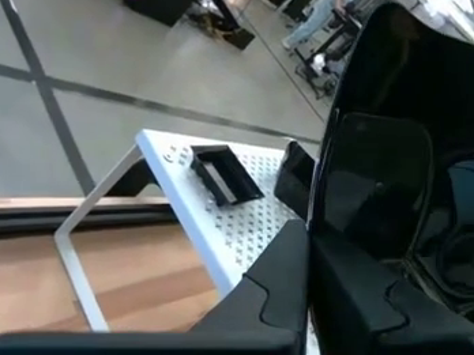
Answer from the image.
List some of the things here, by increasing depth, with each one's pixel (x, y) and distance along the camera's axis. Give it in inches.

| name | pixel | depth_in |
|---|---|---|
| black plastic bracket | [229, 182] | 15.0 |
| black plastic bracket | [293, 182] | 17.7 |

